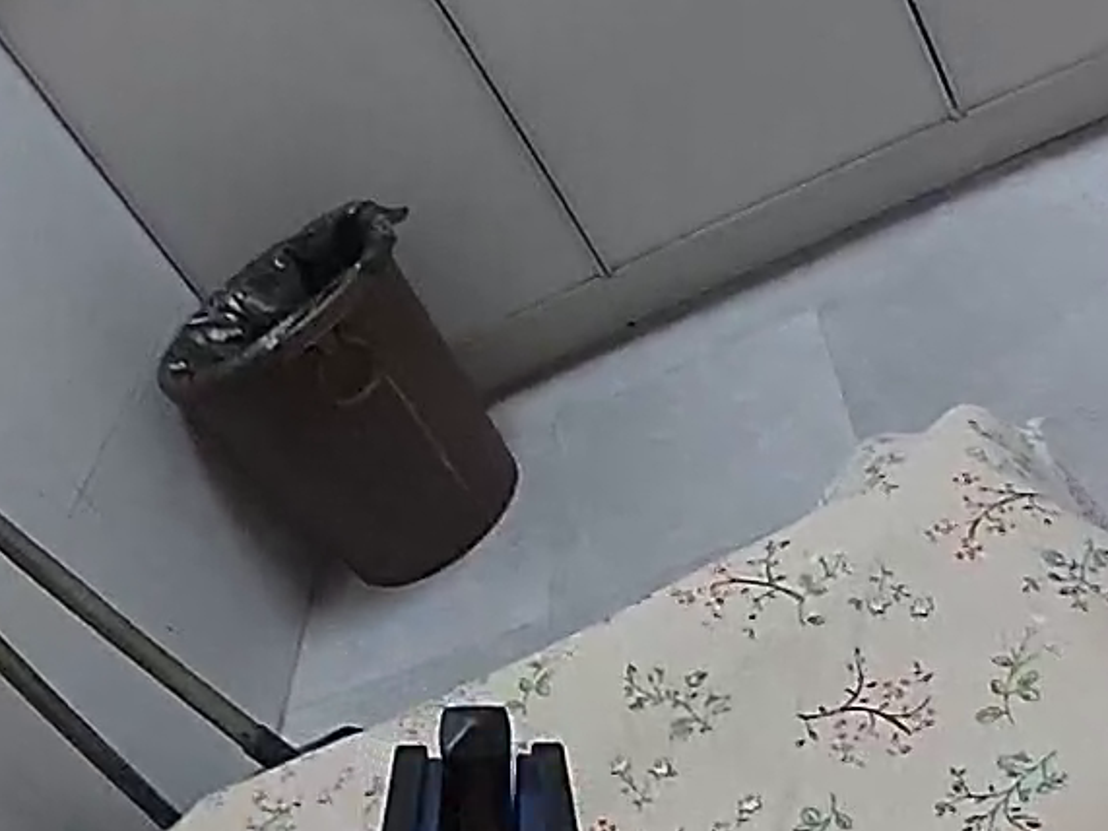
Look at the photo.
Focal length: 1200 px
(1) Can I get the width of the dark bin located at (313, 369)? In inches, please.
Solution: 9.1in
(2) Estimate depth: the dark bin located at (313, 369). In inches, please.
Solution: 40.9in
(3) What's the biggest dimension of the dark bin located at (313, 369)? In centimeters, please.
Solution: 37.0cm
